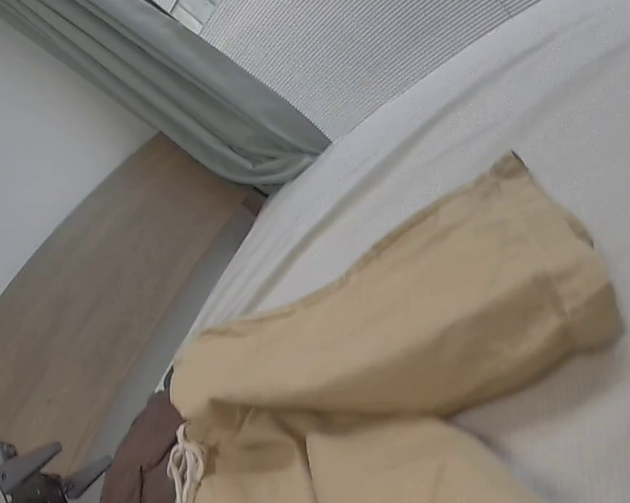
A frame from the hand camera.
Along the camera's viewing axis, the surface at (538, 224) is 0.206 meters out.
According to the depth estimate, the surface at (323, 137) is 1.351 meters from the camera.
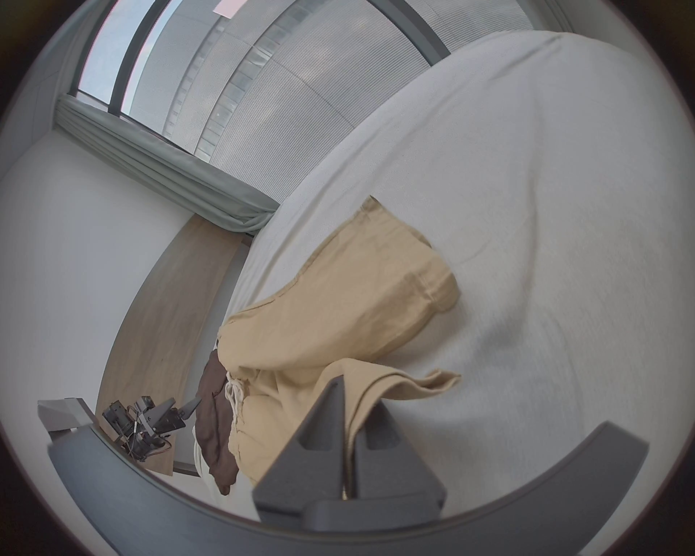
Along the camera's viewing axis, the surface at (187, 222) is 0.953 meters out.
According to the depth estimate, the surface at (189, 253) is 0.903 meters from the camera.
